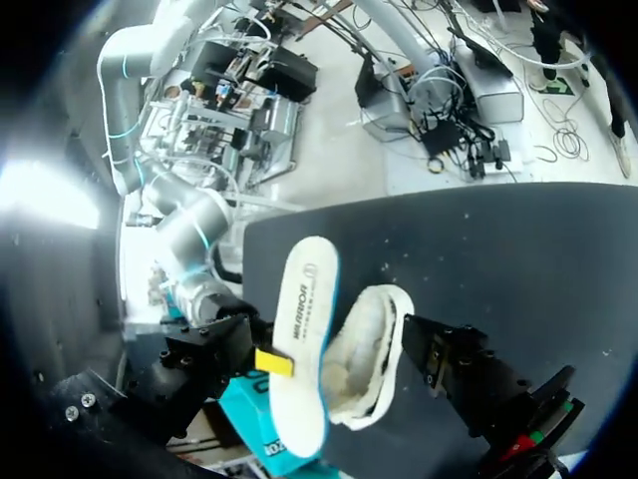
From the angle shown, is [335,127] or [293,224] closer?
[293,224]

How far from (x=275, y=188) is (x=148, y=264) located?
5297 mm

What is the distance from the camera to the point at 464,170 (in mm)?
734

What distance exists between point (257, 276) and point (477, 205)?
58.6 cm

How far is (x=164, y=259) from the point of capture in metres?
0.276

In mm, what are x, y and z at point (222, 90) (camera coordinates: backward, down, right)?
(-1619, -1733, -1167)

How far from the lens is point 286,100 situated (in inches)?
67.84

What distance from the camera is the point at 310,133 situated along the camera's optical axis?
1698 millimetres

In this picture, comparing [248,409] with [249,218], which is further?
[249,218]

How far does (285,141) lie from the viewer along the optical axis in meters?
1.851

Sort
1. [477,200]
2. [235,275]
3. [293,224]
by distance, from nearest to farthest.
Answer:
[477,200], [293,224], [235,275]

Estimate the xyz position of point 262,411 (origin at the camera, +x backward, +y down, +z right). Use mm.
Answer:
(-289, 305, -122)

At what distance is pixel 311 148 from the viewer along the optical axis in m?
1.667

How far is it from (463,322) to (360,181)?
1.180 metres

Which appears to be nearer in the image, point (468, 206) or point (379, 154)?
point (468, 206)

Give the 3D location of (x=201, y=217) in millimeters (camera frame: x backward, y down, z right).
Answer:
(-315, -53, -219)

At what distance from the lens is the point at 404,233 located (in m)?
0.288

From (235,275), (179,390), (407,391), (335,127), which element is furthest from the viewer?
(335,127)

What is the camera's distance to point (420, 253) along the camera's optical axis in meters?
0.269

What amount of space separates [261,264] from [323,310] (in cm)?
47.6

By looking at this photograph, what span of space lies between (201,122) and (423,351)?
7.627ft

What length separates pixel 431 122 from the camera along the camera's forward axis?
2.646 ft

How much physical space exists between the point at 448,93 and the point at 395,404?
113.5cm
